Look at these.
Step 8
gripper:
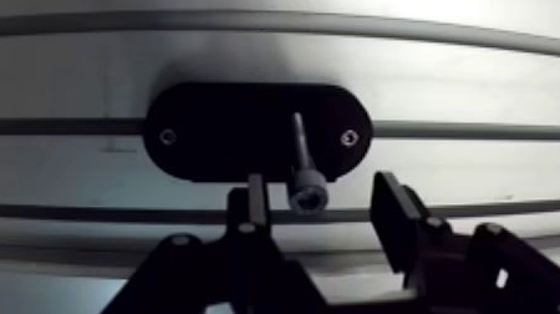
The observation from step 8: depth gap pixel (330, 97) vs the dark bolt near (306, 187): 3.5 cm
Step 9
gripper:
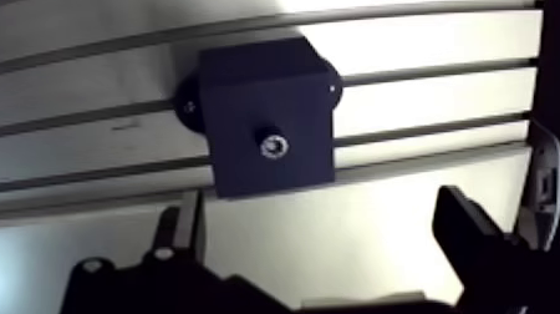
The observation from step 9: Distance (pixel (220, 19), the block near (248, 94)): 7.4 cm
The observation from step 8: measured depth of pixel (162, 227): 24.1 cm
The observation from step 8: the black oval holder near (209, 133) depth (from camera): 20.6 cm
